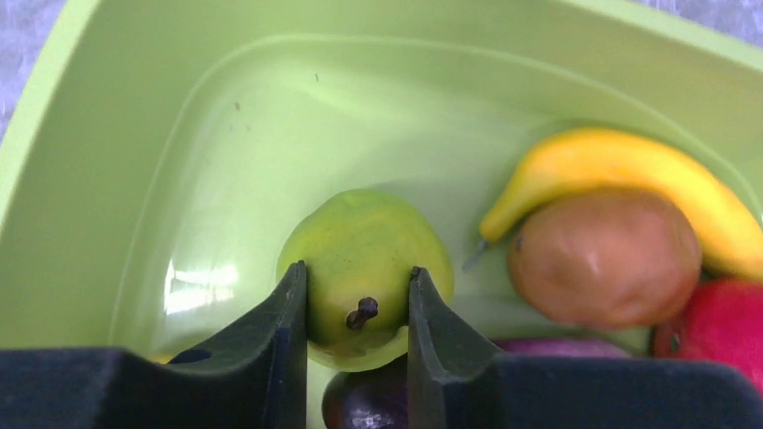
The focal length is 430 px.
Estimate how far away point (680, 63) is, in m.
0.167
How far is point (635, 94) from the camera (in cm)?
19.2
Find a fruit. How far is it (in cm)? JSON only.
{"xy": [603, 250], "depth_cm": 17.5}
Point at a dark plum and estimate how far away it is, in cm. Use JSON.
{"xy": [365, 395], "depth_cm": 17.5}
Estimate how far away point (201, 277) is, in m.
0.203
